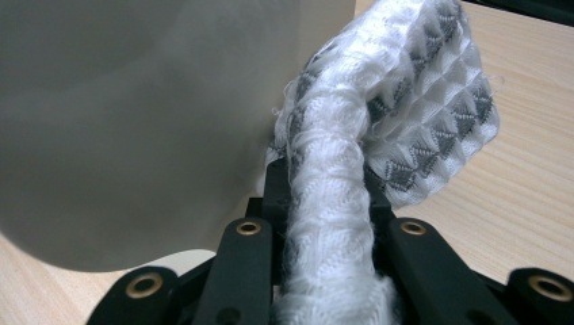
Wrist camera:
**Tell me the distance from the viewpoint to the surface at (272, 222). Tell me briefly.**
That's 8.2 cm.

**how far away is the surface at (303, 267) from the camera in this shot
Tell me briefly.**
Its depth is about 6.5 cm.

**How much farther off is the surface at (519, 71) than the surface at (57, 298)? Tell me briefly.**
Roughly 11.3 cm.

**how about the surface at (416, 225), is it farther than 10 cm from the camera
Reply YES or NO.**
NO.

